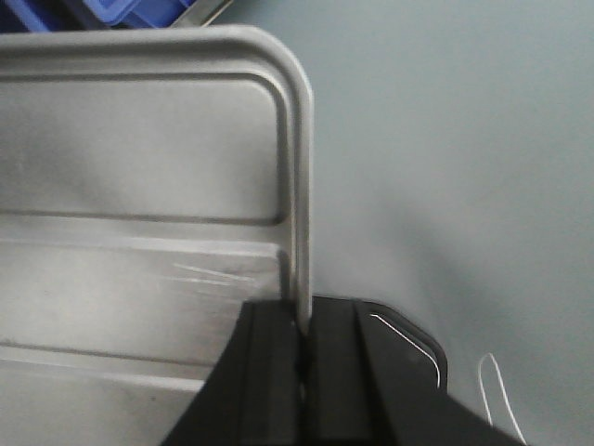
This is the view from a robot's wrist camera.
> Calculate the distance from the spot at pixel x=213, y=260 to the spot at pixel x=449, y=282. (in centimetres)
86 cm
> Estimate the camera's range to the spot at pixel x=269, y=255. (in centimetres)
12 cm
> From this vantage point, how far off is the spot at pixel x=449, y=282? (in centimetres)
91 cm
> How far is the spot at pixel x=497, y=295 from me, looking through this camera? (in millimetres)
889 mm
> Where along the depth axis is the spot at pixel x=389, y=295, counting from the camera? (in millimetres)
965 mm
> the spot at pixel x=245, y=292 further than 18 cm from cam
No
